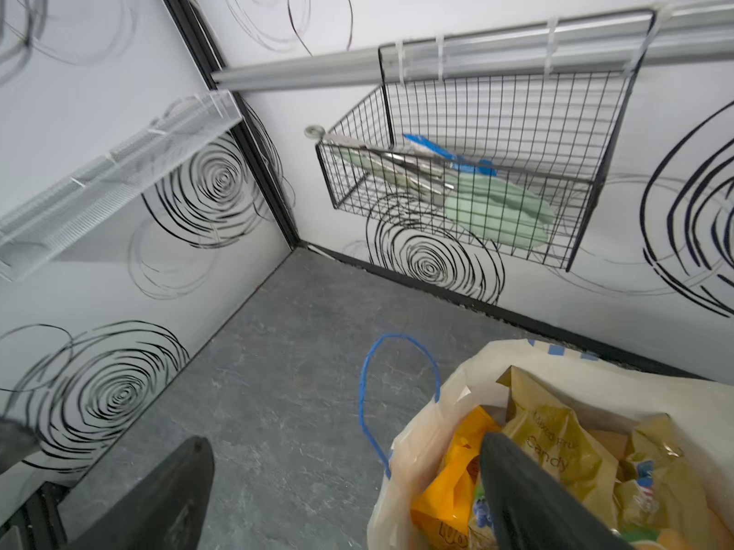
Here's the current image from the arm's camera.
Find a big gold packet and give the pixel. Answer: (x=547, y=438)
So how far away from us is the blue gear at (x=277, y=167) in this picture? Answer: I don't see any blue gear in this image.
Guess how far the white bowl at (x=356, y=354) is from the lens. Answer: I can't answer that: there isn't a white bowl in the photo.
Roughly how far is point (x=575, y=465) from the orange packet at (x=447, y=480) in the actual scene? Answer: 4.1 in
